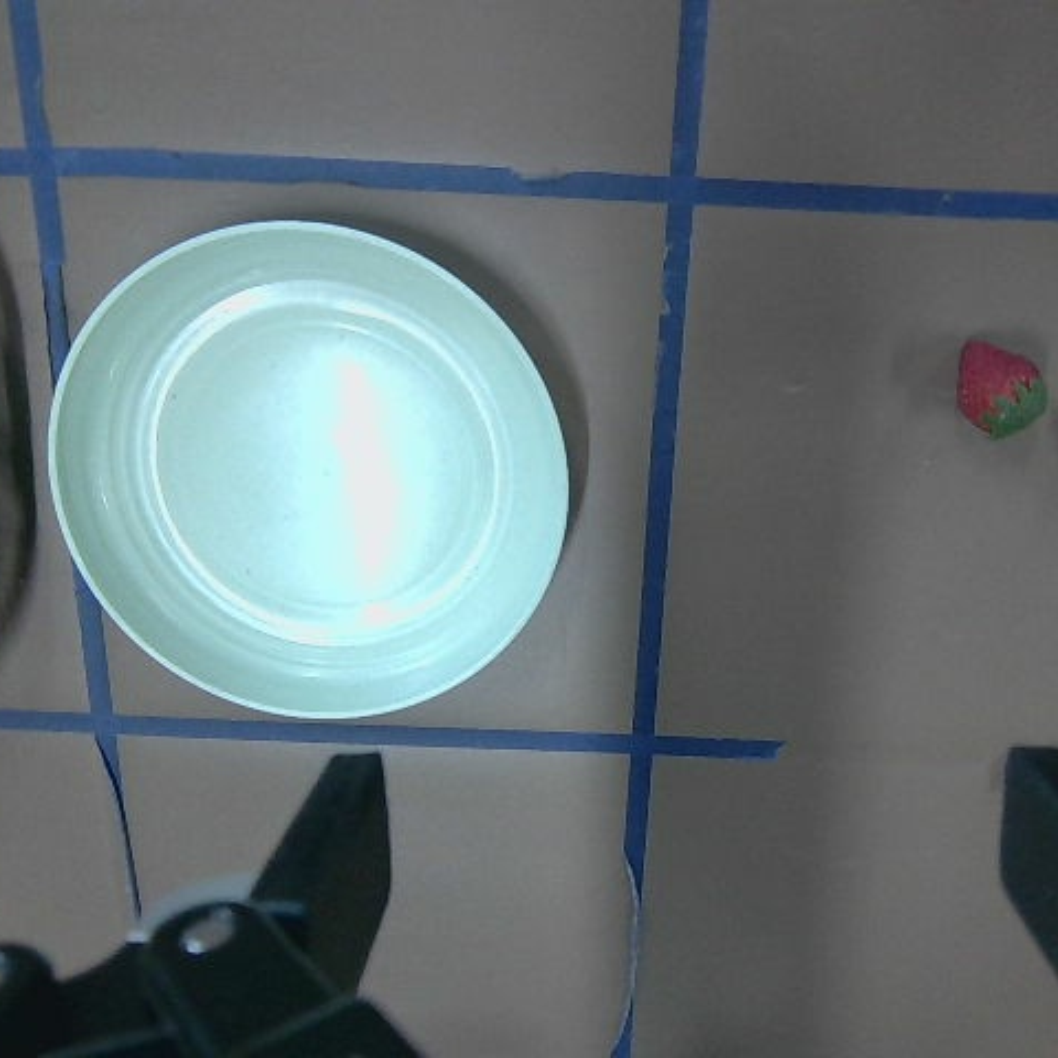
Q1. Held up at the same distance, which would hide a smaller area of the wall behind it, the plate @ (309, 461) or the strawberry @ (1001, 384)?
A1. the strawberry

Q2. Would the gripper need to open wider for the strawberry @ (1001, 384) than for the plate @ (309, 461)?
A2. no

